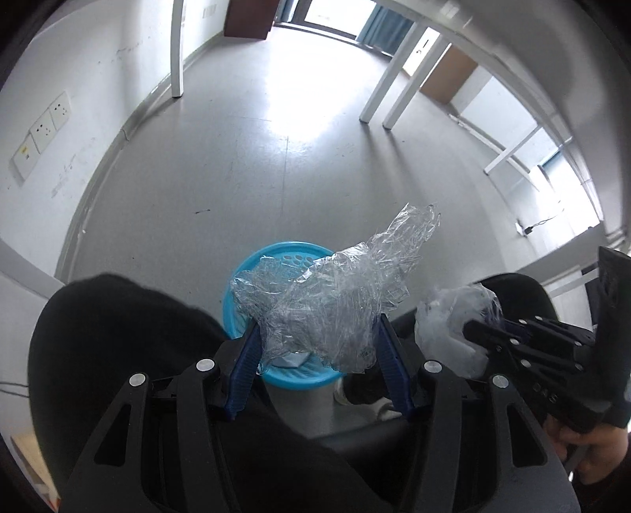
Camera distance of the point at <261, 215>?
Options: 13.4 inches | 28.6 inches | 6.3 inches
28.6 inches
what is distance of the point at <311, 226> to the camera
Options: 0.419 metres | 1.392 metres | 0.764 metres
0.764 metres
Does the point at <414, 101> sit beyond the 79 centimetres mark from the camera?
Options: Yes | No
Yes
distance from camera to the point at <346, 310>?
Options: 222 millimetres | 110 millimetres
110 millimetres
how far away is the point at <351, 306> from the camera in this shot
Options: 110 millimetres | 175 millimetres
110 millimetres
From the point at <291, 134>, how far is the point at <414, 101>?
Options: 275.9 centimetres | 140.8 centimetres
140.8 centimetres
